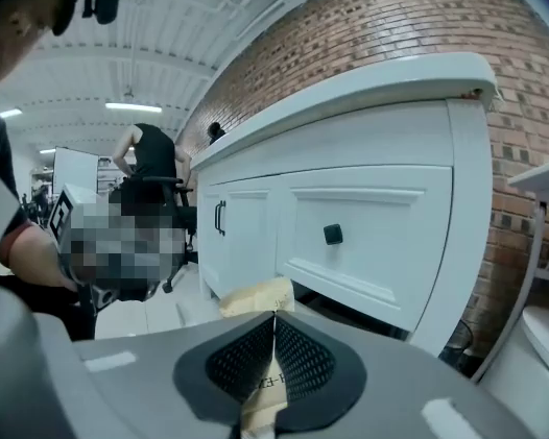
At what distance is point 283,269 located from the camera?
0.328 metres

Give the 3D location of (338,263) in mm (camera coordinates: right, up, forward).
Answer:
(103, -69, 234)

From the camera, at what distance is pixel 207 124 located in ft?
6.821

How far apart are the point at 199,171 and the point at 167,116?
4.421 m

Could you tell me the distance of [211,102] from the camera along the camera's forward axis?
79.71 inches

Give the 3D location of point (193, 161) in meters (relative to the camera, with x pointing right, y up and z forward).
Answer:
(-0.403, 0.299, 0.724)

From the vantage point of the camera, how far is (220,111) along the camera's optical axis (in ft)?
5.677

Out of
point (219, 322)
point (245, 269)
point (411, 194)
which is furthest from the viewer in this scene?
point (245, 269)

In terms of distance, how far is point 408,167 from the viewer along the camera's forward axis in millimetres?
153

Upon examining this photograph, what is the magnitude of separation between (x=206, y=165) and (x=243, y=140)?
13.60 inches

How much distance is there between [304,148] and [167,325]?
2.982 ft

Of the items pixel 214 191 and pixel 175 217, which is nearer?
pixel 214 191

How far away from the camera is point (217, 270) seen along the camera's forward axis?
62.7 centimetres

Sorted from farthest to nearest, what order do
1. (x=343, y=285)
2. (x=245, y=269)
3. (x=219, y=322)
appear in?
(x=245, y=269)
(x=343, y=285)
(x=219, y=322)

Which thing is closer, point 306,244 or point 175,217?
point 306,244

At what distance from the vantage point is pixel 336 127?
232 millimetres

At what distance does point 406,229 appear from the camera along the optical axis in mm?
159

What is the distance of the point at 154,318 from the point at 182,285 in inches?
13.65

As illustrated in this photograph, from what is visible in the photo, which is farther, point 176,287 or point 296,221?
point 176,287

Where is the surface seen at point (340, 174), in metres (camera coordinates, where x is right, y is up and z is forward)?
(0.101, 0.070, 0.228)

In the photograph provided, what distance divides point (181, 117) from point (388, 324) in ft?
17.026

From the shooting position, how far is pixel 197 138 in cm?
242.4

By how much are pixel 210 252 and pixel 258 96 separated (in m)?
1.293
